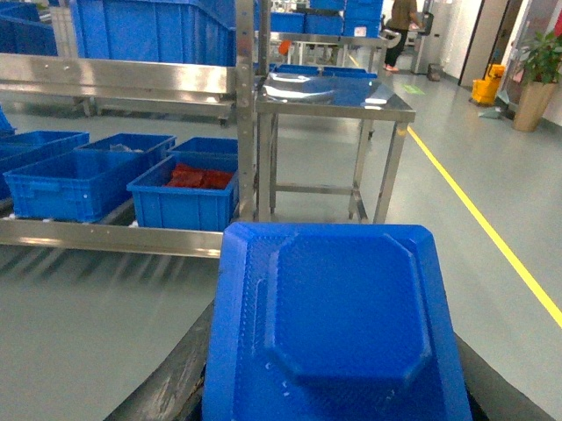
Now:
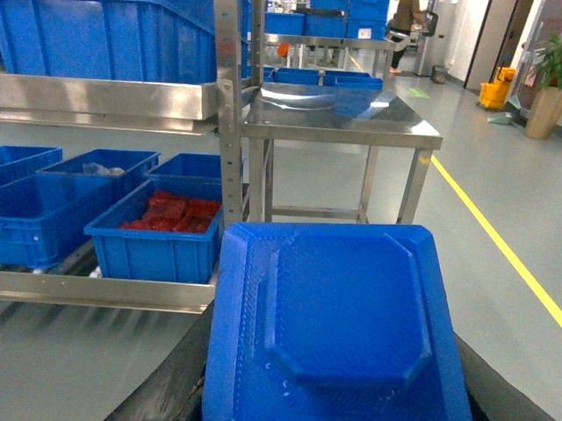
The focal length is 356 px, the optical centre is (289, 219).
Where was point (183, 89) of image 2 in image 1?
[213, 70]
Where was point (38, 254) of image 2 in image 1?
[86, 210]
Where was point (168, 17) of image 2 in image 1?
[201, 15]
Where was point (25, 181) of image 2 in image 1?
[67, 156]
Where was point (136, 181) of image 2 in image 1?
[157, 158]
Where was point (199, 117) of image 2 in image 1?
[224, 91]
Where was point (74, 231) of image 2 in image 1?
[111, 194]
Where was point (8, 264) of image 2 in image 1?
[61, 218]
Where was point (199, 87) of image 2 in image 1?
[225, 68]
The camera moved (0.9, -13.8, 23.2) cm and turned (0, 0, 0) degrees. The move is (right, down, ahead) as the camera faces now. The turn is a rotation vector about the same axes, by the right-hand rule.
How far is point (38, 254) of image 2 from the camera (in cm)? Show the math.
Same point in image 1: (86, 210)
Lens distortion: small
With the camera's turn undone = (86, 210) rotated by (0, 0, 0) degrees = (86, 210)
Disparity in x = 86 − 38 = 48 px
Pixels from centre = 86 − 289 = -203 px
Depth = (focal length × move right − pixels from centre × move ahead) ÷ disparity = (356 × 0.9 − (-203) × 23.2) ÷ 48 = (320.4 − (-4709.6)) ÷ 48 = 5030 ÷ 48 = 104.8 cm
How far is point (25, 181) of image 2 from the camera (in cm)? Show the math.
Same point in image 1: (67, 156)
Lens distortion: small
With the camera's turn undone = (67, 156) rotated by (0, 0, 0) degrees = (67, 156)
Disparity in x = 67 − 25 = 42 px
Pixels from centre = 67 − 289 = -222 px
Depth = (focal length × move right − pixels from centre × move ahead) ÷ disparity = (356 × 0.9 − (-222) × 23.2) ÷ 42 = (320.4 − (-5150.4)) ÷ 42 = 5470.8 ÷ 42 = 130.3 cm
